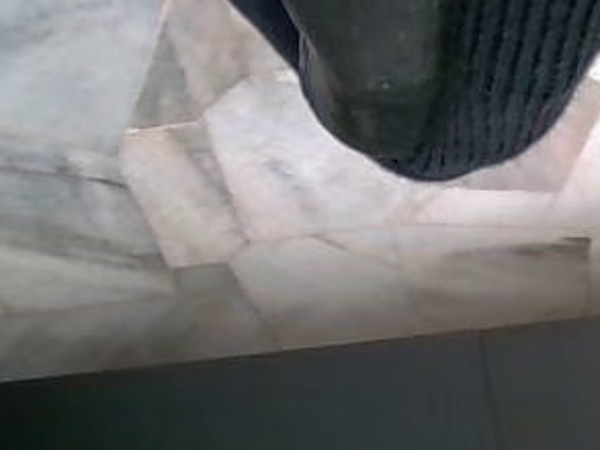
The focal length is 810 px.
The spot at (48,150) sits 108.6cm from the camera.
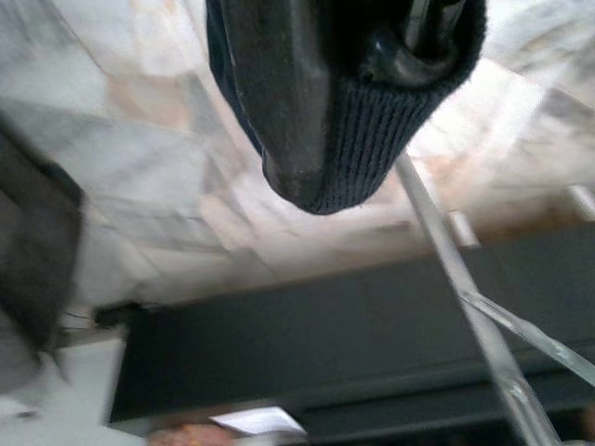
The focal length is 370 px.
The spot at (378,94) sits 7.1cm from the camera.
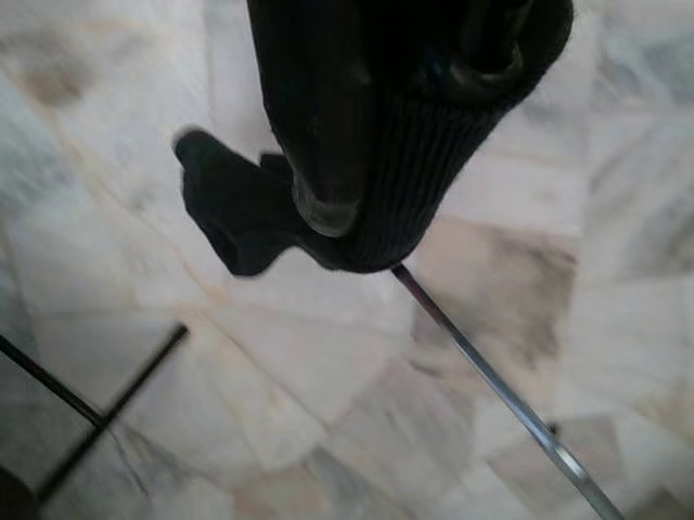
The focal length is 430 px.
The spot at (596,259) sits 78.5cm from the camera.
